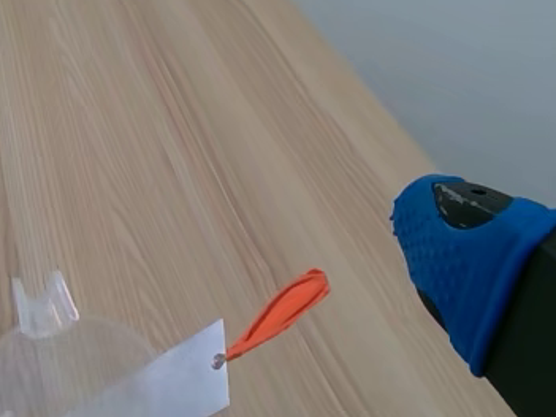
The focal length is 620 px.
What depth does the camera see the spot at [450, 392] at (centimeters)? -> Roughly 43.8 centimeters.
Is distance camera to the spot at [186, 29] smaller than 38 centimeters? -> No
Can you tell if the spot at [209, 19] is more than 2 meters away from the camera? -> No
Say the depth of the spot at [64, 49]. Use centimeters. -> Somewhere near 60.8 centimeters.
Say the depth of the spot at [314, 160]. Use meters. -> Maybe 0.576 meters.
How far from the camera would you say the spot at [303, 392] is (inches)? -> About 16.1 inches.
